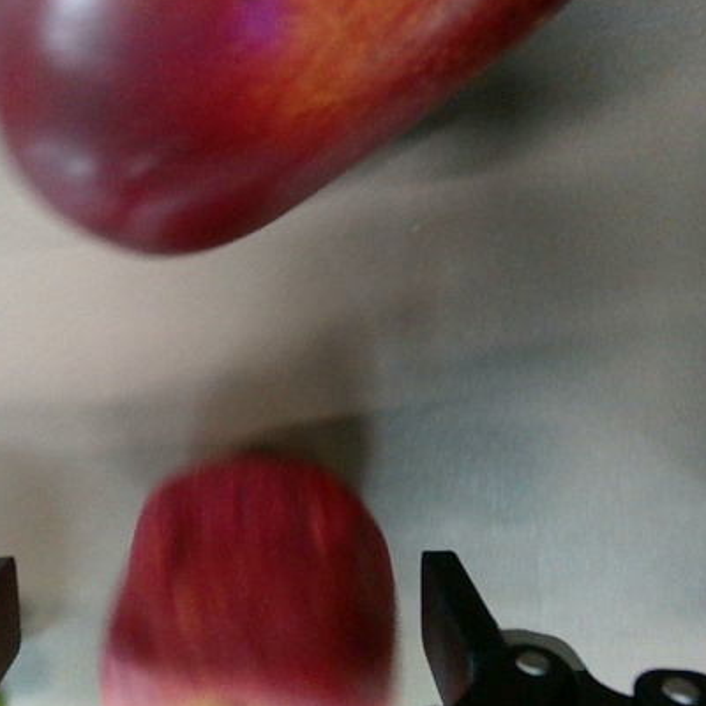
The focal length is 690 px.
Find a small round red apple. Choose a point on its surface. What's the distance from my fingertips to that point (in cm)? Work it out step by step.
Where the fingertips would meet: pixel (223, 569), depth ≈ 16.4 cm
Small round red apple: pixel (255, 611), depth ≈ 12.9 cm
Ahead = object depth − fingertip depth = 12.9 − 16.4 = -3.5 cm
Right of the fingertips ≈ 0.8 cm
Down from the fingertips ≈ -0.5 cm
Total distance = √(ahead² + right² + down²) = √((-3.5)² + 0.8² + (-0.5)²) = 3.6 cm
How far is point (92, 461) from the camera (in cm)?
18.9
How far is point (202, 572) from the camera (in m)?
0.136
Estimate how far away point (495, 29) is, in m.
0.077
